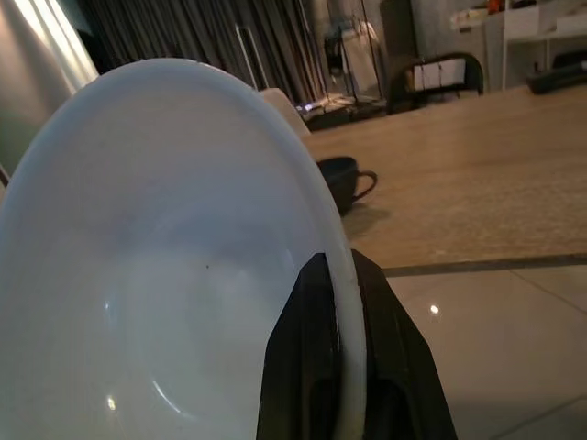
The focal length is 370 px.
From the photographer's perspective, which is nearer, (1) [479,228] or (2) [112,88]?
(2) [112,88]

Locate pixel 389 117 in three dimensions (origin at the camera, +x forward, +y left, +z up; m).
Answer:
(0.932, -0.233, 0.246)

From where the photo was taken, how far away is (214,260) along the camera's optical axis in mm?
137

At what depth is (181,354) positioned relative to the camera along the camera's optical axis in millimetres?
136

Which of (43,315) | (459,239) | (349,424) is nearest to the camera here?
(349,424)

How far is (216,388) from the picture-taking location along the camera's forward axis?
12.9 cm

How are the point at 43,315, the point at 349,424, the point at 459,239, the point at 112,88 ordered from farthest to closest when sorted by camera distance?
the point at 459,239 > the point at 43,315 > the point at 112,88 > the point at 349,424

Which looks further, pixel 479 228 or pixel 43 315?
pixel 479 228

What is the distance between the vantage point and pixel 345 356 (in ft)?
0.227

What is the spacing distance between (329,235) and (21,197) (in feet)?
0.361

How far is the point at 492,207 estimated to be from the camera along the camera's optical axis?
0.415 m

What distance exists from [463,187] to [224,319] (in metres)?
0.431

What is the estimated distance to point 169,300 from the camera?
0.141m

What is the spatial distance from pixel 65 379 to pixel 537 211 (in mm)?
420

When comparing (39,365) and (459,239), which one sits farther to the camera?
(459,239)

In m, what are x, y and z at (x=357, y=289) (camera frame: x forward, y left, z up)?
(0.074, -0.012, -0.015)

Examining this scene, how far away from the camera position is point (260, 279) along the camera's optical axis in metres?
0.126

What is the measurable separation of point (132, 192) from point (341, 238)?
0.095 m

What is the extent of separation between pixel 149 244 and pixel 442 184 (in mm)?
449

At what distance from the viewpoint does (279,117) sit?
81mm

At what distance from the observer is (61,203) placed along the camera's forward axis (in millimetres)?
131

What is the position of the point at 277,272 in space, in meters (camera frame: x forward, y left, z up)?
(0.121, 0.006, -0.019)

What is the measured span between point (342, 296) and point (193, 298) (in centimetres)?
8.2
